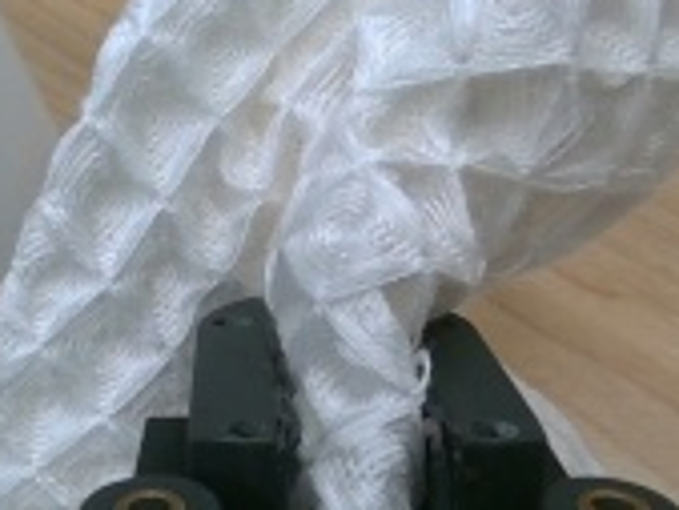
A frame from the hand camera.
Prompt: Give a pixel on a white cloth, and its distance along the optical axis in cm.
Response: x=375, y=106, 9.0 cm

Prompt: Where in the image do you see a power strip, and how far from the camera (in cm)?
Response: Not visible.

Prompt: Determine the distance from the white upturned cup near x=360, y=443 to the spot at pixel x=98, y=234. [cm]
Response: No white upturned cup in view.

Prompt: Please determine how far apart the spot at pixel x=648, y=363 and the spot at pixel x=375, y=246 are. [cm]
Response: 11.6 cm.

